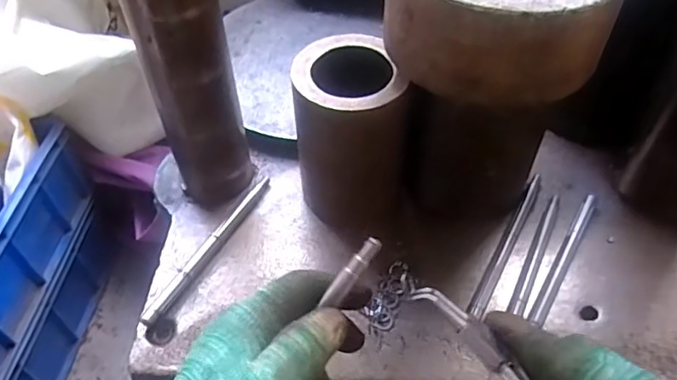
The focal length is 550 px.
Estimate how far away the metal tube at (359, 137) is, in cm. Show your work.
Opposite edges: (358, 34), (347, 238)
Real size ~ 16.4 cm
Apparent size = sqrt((358 - 347)**2 + (238 - 34)**2) = 204 px
Distance = focal length * real size / apparent size = 550 * 16.4 / 204 = 44.2 cm
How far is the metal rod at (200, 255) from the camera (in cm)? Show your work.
Opposite edges: (270, 179), (144, 325)
Real size ~ 15.9 cm
Apparent size = sqrt((270 - 144)**2 + (325 - 179)**2) = 193 px
Distance = focal length * real size / apparent size = 550 * 15.9 / 193 = 45.3 cm
